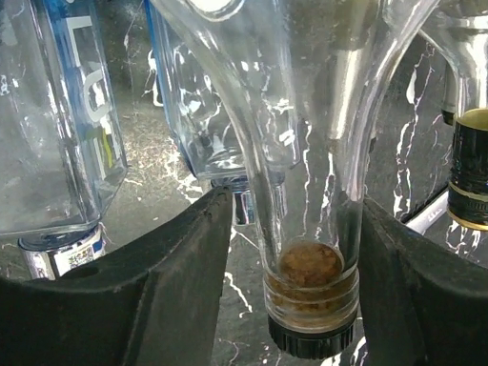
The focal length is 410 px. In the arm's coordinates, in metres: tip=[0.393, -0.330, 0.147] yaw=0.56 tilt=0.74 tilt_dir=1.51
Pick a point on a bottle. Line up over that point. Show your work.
Bottle: at (9, 125)
Going straight down, the gripper lands at: (236, 156)
Gap right in the picture ~ -0.086 m
Gap up in the picture ~ 0.026 m
Picture right, in the arm's axes = (cos(yaw), sin(yaw)) = (cos(0.56), sin(0.56)) = (0.847, 0.531)
Picture up, in the arm's axes = (-sin(yaw), cos(yaw)) = (-0.531, 0.847)
Move = gap right * picture right + gap up * picture up = -0.086 * (0.847, 0.531) + 0.026 * (-0.531, 0.847) = (-0.087, -0.024) m
Goal = tip + move = (0.393, -0.330) + (-0.087, -0.024) = (0.306, -0.354) m
Distance to move = sqrt((-0.087)**2 + (-0.024)**2) = 0.090 m
Lined up before the move (within 0.02 m)? 0.090 >= 0.02, so no
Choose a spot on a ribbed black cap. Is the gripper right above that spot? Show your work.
Ribbed black cap: at (306, 345)
Going straight down, the gripper lands at: (236, 156)
Gap right in the picture ~ -0.017 m (as if seen from straight overhead; perspective puts the point's pixel right of the landing spot)
Gap up in the picture ~ -0.023 m
Picture right, in the arm's axes = (cos(yaw), sin(yaw)) = (cos(0.56), sin(0.56)) = (0.847, 0.531)
Picture up, in the arm's axes = (-sin(yaw), cos(yaw)) = (-0.531, 0.847)
Move = gap right * picture right + gap up * picture up = -0.017 * (0.847, 0.531) + (-0.023) * (-0.531, 0.847) = (-0.002, -0.029) m
Goal = tip + move = (0.393, -0.330) + (-0.002, -0.029) = (0.391, -0.359) m
Distance to move = sqrt((-0.002)**2 + (-0.029)**2) = 0.029 m
Lined up (within 0.02 m)? 0.029 >= 0.02, so no
